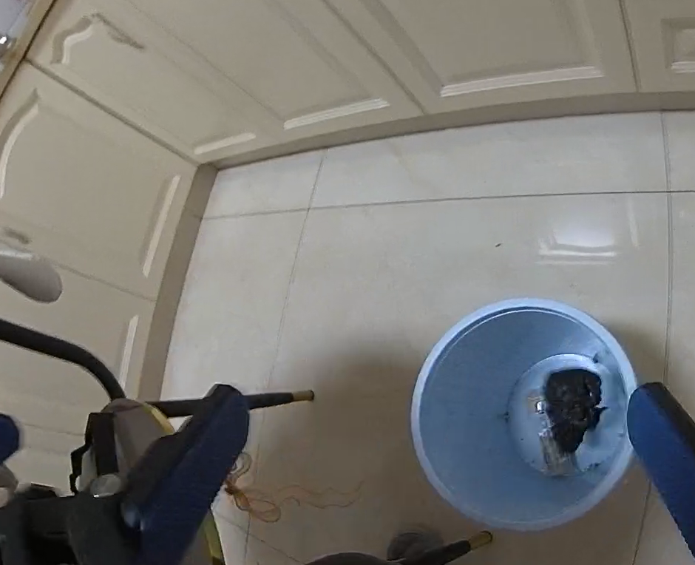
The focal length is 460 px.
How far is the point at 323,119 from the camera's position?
0.928 metres

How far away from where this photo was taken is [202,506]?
8.8cm

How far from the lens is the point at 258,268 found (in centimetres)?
111.1

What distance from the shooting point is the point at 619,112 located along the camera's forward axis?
0.656 metres

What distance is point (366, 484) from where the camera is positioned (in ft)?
2.567

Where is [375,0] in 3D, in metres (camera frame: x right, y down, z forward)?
(0.024, -0.399, 0.562)

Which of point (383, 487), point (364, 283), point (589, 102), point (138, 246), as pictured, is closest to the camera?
point (589, 102)

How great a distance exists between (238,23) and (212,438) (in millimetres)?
751

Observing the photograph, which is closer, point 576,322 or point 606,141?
point 576,322

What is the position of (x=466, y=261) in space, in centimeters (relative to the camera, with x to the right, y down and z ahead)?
(20.9, -3.7, 78.2)

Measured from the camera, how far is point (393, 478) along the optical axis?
2.473ft

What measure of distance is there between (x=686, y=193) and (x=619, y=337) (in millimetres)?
263

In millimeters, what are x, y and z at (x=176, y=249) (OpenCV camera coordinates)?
(-508, -89, 1279)

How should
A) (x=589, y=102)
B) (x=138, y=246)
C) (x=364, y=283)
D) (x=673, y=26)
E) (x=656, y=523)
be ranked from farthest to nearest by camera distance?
(x=138, y=246) → (x=364, y=283) → (x=589, y=102) → (x=656, y=523) → (x=673, y=26)

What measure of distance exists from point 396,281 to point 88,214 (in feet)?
2.700

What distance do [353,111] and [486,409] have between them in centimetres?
62.0

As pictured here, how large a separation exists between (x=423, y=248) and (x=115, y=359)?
0.889m

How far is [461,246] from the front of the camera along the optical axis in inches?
31.30

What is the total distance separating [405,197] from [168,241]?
736 millimetres

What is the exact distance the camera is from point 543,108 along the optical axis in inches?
28.24

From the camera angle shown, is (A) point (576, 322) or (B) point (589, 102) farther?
(B) point (589, 102)

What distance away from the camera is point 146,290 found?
47.81 inches
